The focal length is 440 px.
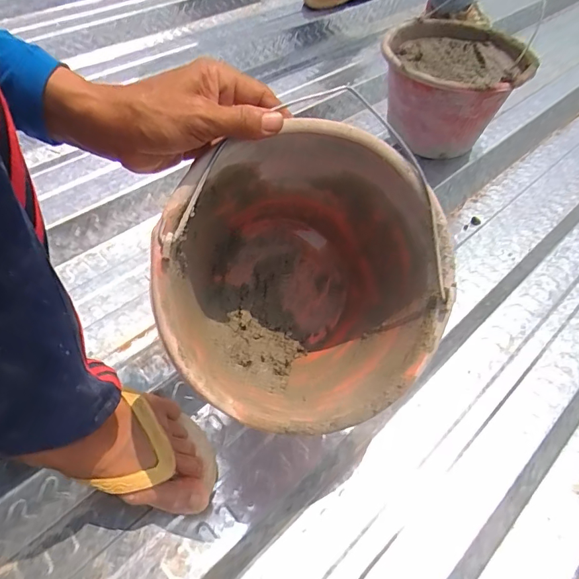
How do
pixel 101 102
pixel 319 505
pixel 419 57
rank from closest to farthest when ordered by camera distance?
pixel 101 102
pixel 319 505
pixel 419 57

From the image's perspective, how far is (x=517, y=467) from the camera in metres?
0.454

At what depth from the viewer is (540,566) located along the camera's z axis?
1.463ft

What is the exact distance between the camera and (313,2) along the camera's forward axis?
126.6cm

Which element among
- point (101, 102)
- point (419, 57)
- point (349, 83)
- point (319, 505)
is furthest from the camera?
point (349, 83)

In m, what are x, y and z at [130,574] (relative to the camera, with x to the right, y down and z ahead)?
(-0.154, 0.275, 0.421)

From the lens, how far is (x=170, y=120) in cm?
30.6

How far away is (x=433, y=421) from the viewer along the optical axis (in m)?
0.483

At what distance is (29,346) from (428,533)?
0.383 m

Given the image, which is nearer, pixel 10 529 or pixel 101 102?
pixel 101 102

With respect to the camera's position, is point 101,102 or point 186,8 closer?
point 101,102

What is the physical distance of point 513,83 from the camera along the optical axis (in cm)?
66.5

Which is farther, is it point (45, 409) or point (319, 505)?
point (319, 505)

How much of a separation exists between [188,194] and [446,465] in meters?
0.373

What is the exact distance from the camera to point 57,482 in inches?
17.54

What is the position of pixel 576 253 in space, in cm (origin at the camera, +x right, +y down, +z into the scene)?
(42.3, -5.4, 64.9)

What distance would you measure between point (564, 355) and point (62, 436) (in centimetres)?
55.6

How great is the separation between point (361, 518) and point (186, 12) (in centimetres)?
146.1

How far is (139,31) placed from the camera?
121.7cm

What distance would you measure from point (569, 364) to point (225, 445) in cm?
42.5

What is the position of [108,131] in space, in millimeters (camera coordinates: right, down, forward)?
(-129, -113, 312)

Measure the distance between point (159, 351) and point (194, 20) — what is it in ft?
3.677

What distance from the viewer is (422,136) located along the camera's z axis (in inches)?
30.31
